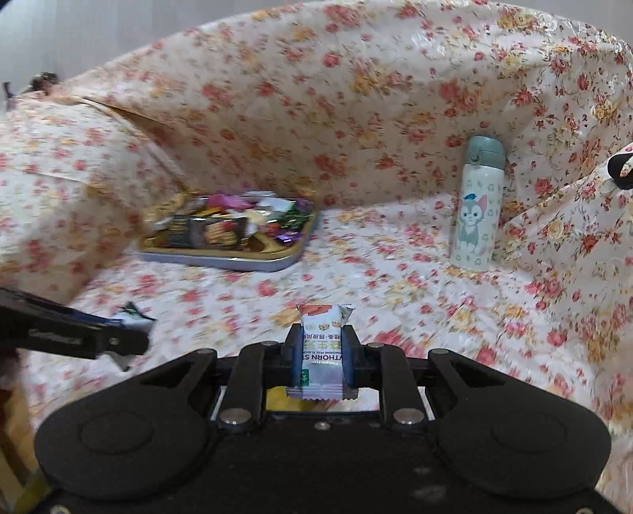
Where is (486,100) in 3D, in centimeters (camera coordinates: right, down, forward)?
(22.3, -21.8, 31.8)

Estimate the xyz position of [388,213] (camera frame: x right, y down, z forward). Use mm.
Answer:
(112, -81, 506)

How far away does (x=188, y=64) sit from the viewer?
401 mm

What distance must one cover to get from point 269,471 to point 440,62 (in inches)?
17.04

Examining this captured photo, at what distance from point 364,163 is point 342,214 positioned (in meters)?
0.107

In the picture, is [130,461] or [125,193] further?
[125,193]

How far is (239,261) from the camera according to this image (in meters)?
0.402

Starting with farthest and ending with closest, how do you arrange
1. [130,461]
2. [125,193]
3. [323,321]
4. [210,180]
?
[210,180] > [125,193] > [323,321] > [130,461]

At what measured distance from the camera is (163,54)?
40.3cm

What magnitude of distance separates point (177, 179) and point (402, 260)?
1.589ft

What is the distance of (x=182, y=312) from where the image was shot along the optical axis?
351 millimetres

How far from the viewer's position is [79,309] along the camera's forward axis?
0.343m

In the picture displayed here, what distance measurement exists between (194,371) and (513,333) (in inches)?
13.33

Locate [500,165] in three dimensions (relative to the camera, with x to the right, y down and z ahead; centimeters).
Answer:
(24.7, -13.3, 34.8)

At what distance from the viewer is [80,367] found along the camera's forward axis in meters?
0.260

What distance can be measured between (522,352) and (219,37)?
0.632m

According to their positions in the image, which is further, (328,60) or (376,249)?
(376,249)

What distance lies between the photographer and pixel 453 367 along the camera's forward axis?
3.17 inches

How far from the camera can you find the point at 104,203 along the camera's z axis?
42.7 cm

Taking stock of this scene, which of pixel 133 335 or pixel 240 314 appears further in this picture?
pixel 240 314

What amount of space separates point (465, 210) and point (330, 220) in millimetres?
241

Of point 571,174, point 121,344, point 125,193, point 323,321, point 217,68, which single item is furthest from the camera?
point 125,193

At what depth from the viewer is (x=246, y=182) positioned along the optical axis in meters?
0.569
